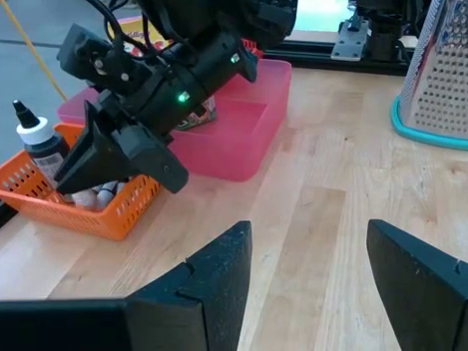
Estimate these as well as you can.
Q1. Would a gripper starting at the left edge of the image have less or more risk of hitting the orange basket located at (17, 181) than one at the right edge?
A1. More.

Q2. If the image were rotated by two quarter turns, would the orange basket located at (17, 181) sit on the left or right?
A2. Right.

